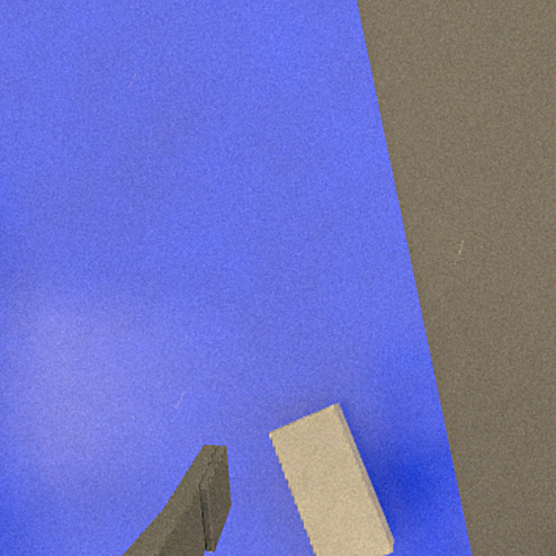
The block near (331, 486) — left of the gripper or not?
Yes.
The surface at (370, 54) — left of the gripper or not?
Yes.
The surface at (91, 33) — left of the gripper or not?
Yes.
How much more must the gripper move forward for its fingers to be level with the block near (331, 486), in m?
About 0.097m.
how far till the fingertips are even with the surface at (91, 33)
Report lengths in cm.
About 22.0cm.
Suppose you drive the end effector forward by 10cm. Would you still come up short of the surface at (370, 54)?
Yes.
